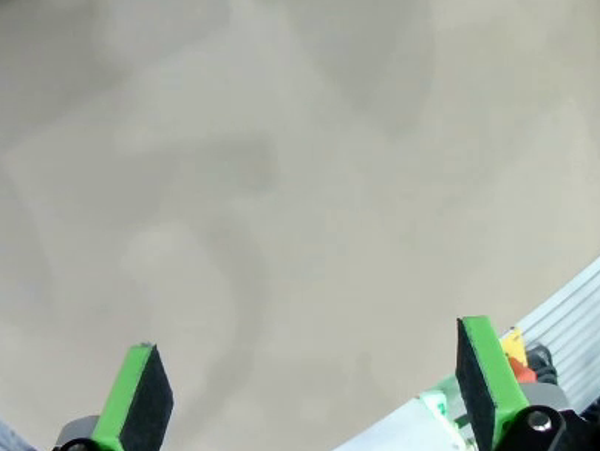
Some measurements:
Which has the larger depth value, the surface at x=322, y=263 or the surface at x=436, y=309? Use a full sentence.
From the camera's viewpoint, the farther of the surface at x=322, y=263 and the surface at x=436, y=309 is the surface at x=436, y=309.
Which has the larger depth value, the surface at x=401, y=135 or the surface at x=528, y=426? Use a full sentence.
From the camera's viewpoint, the farther of the surface at x=401, y=135 and the surface at x=528, y=426 is the surface at x=401, y=135.
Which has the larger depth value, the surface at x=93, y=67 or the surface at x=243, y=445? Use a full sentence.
From the camera's viewpoint, the farther of the surface at x=93, y=67 and the surface at x=243, y=445 is the surface at x=243, y=445.
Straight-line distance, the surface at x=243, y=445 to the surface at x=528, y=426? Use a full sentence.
Measured in 3D, the distance from the surface at x=243, y=445 to the surface at x=528, y=426 is 11.6 inches.
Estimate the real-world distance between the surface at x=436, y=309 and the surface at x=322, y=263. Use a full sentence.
The surface at x=436, y=309 and the surface at x=322, y=263 sit about 4.1 inches from each other.
